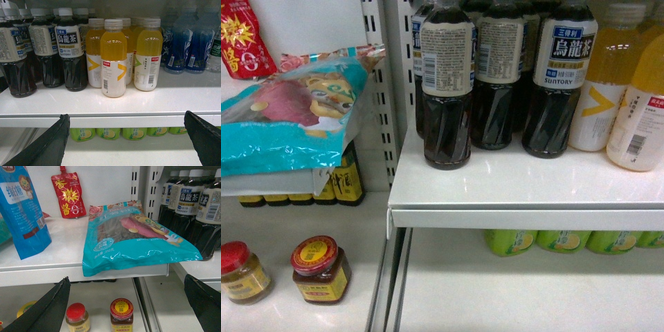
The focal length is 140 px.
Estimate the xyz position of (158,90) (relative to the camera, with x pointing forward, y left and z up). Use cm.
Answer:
(38.9, -12.5, -1.3)

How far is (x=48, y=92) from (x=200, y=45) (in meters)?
0.490

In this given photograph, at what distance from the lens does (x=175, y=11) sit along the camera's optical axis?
509 mm

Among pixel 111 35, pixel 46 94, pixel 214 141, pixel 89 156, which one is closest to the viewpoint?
pixel 214 141

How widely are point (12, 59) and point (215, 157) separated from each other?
384 mm

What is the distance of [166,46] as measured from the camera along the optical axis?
50.9 cm

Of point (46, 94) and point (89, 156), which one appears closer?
point (46, 94)

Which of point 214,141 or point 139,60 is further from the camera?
point 139,60

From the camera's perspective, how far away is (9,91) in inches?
14.87

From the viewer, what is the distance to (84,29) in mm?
360

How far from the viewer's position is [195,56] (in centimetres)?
47.1

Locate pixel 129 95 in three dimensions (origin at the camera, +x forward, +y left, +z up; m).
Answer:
(0.365, -0.041, -0.027)

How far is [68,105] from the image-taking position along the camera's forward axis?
326mm

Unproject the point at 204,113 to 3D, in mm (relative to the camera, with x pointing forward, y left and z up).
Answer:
(321, -211, -66)

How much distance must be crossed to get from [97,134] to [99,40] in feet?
1.254

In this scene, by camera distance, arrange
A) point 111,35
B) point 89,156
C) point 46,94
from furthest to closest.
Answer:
point 89,156, point 46,94, point 111,35

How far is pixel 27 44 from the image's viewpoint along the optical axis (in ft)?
1.191

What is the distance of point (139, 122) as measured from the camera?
1.046 ft

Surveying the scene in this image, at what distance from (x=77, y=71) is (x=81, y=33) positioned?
0.309 ft

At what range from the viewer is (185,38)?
0.442 metres

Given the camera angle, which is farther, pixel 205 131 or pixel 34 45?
pixel 34 45

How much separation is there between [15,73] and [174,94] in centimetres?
40.5
